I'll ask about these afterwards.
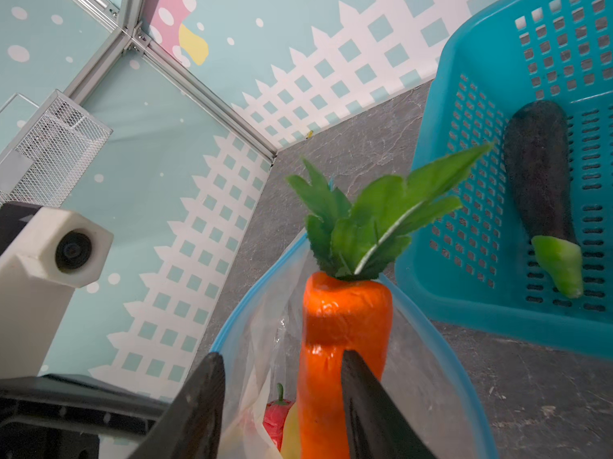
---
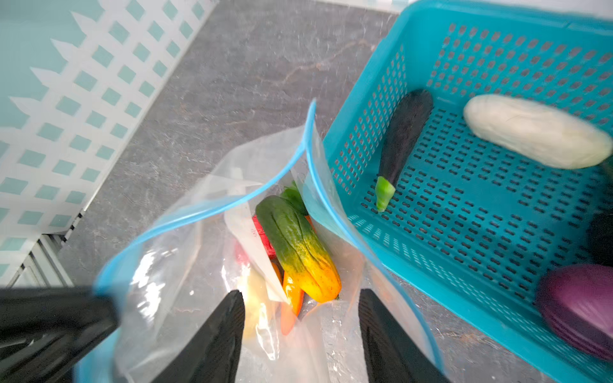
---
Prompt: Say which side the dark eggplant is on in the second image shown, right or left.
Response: right

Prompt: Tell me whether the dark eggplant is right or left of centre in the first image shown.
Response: right

